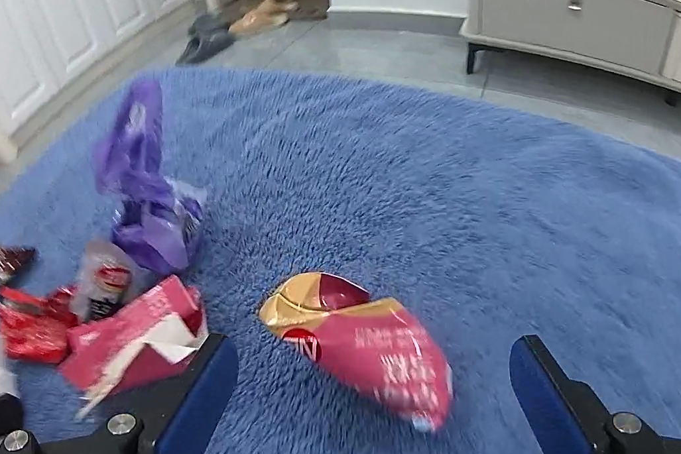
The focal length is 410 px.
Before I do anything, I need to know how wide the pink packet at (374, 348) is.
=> Something like 3.3 centimeters.
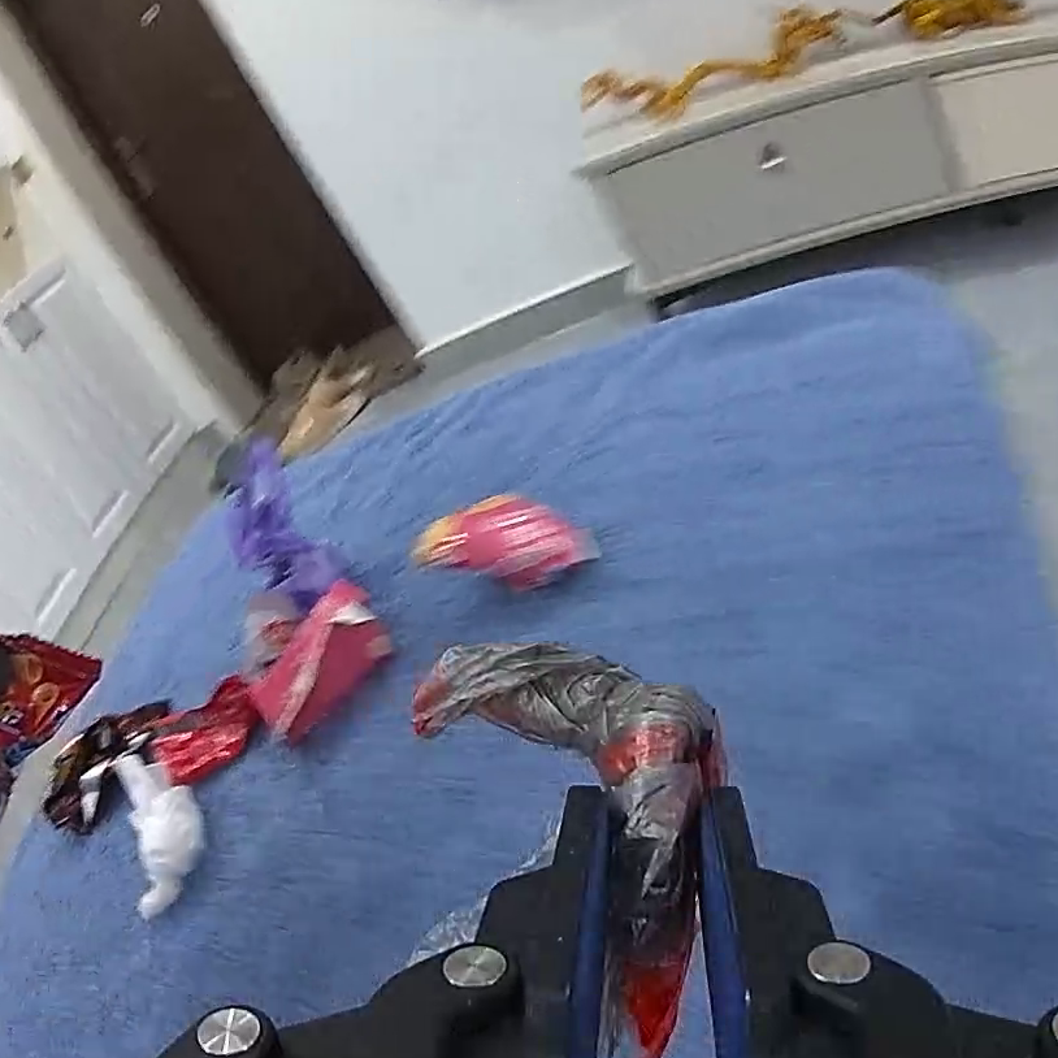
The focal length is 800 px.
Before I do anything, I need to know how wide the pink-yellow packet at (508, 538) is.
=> Something like 3.8 centimeters.
